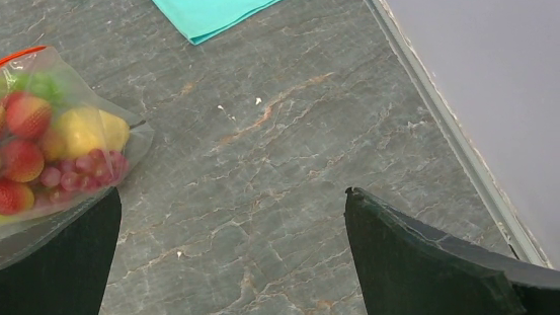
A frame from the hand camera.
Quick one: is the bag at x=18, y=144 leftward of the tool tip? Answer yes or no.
yes
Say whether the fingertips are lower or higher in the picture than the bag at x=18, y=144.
lower
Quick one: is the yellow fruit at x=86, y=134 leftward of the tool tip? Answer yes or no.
yes
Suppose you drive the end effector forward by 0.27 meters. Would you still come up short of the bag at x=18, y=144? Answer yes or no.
no
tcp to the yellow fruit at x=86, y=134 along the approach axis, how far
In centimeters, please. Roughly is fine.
18
